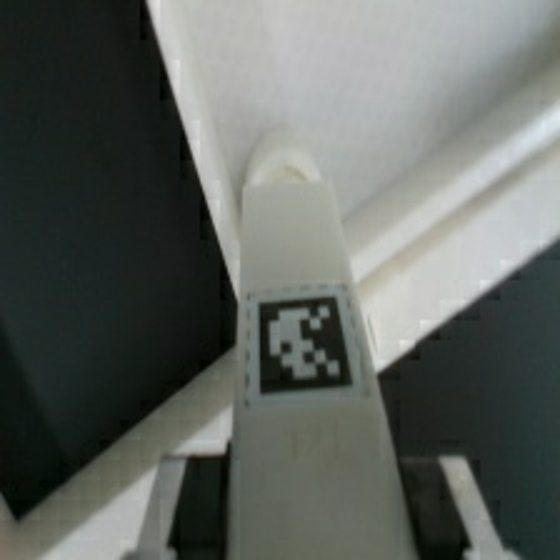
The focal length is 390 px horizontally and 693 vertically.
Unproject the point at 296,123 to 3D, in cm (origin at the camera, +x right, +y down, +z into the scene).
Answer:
(0.5, -3.7, 17.2)

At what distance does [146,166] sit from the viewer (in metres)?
0.17

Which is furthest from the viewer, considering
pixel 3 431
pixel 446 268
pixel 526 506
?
pixel 526 506

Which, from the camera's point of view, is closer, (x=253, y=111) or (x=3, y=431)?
(x=253, y=111)

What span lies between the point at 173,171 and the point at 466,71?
130 mm

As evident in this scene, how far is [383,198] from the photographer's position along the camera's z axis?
0.18m

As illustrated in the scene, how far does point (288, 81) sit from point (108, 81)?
7.4cm

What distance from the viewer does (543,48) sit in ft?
0.56

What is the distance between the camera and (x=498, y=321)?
0.20m

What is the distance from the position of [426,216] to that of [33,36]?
0.532 ft

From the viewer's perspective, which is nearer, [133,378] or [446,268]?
[446,268]

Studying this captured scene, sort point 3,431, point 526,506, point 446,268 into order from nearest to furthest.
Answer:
point 446,268 < point 3,431 < point 526,506

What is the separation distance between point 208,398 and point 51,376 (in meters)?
0.08

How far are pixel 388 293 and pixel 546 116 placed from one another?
7.2 centimetres

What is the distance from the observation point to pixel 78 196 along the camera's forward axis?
0.563 ft

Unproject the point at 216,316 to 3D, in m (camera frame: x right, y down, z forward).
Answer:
(-0.032, 0.011, 0.189)

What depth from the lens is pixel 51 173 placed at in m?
0.17

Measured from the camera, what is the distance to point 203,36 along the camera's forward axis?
16.1cm

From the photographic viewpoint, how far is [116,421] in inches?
7.72

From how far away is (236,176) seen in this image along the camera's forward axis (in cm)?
17.5

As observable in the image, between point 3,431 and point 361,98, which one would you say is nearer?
point 361,98

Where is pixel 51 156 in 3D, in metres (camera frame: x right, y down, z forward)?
(-0.098, -0.028, 0.167)

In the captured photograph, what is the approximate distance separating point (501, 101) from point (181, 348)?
16.0 centimetres
